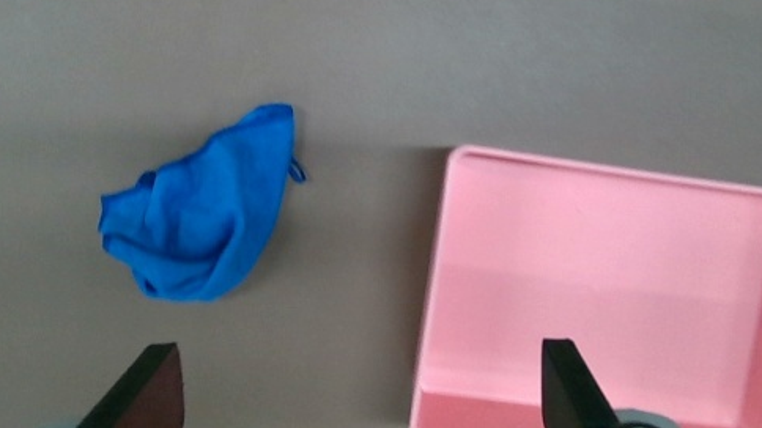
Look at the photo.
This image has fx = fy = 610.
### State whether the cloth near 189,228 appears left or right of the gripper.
left

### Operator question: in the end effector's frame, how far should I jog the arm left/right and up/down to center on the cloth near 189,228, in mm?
left by 162 millimeters, then down by 61 millimeters

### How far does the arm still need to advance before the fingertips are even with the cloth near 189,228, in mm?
roughly 336 millimeters

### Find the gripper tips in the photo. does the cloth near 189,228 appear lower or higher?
higher

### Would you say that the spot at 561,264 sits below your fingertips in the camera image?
no

